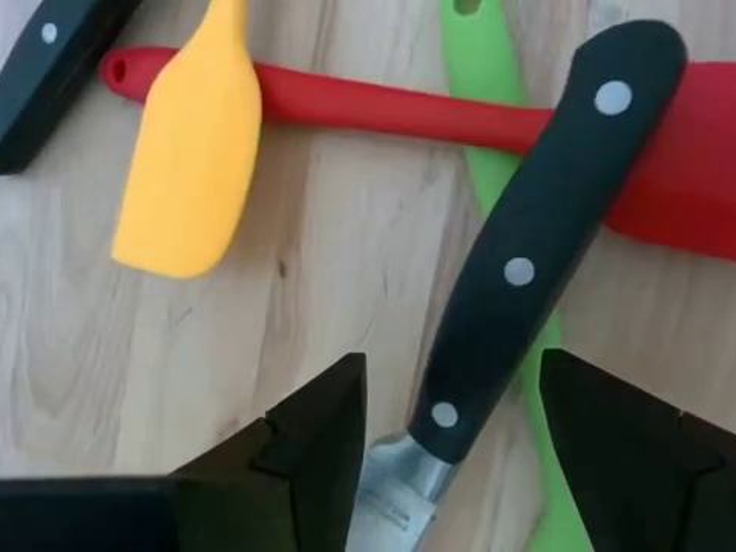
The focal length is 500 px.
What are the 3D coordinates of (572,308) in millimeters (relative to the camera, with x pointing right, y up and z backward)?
(51, -8, -120)

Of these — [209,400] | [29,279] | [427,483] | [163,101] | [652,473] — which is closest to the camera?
[652,473]

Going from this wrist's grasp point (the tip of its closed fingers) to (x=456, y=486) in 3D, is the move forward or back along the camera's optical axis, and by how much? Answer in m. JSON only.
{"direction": "forward", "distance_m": 0.024}

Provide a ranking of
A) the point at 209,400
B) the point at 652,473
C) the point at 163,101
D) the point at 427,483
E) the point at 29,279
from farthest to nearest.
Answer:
the point at 29,279, the point at 209,400, the point at 163,101, the point at 427,483, the point at 652,473

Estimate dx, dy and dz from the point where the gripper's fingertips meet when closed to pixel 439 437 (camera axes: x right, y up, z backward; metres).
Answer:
(-0.003, -0.015, 0.002)

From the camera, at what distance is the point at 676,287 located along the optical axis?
0.367 feet

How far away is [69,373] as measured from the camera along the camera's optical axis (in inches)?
6.89

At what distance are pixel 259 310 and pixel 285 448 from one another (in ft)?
0.285

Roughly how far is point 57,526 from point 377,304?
4.05 inches

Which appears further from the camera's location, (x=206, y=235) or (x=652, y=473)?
(x=206, y=235)

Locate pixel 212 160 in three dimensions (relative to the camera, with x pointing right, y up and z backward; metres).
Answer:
(-0.039, 0.029, -0.128)

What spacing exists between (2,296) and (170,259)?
93 mm

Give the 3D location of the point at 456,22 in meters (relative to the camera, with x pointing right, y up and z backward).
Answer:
(0.022, 0.062, -0.120)

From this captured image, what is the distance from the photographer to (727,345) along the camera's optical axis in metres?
0.109

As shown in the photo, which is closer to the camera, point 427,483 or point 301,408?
point 301,408

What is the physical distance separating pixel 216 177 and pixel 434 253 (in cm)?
5.9

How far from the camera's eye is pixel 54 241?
0.571ft

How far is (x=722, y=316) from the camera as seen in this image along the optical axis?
109 millimetres

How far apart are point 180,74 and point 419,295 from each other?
8.5 centimetres

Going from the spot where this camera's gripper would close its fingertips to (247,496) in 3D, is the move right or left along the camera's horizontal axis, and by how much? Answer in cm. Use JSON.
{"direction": "left", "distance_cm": 3.0}

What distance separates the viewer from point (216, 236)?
5.12 inches

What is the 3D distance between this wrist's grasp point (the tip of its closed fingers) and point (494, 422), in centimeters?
3.1

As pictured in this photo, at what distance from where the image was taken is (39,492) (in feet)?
0.122

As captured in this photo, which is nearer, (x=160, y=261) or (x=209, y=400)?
(x=160, y=261)

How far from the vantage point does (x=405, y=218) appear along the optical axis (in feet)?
0.437

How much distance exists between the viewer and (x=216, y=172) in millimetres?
128
